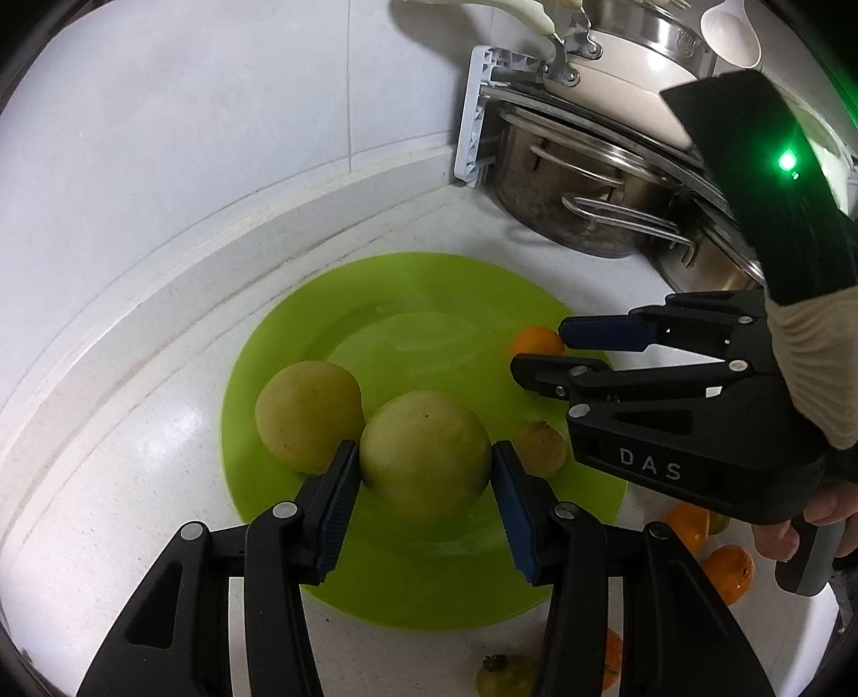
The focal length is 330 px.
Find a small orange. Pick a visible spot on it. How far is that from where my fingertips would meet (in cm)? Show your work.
Where the fingertips would meet: pixel (424, 448), depth ≈ 13.1 cm
Small orange: pixel (536, 340), depth ≈ 17.1 cm
Forward = object depth − fingertip depth = 17.1 − 13.1 = 4.0 cm
Right of the fingertips ≈ 6.0 cm
Down from the fingertips ≈ -4.7 cm
Total distance = √(forward² + right² + down²) = √(4.0² + 6.0² + (-4.7)²) = 8.6 cm
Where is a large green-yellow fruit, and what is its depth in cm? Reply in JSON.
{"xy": [426, 456], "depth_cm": 9.8}
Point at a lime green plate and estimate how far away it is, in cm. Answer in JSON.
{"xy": [375, 578], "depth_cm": 11.5}
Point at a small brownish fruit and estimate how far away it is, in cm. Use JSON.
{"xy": [542, 447], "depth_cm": 14.3}
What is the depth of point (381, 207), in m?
0.29
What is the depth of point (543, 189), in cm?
25.3
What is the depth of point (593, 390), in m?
0.10
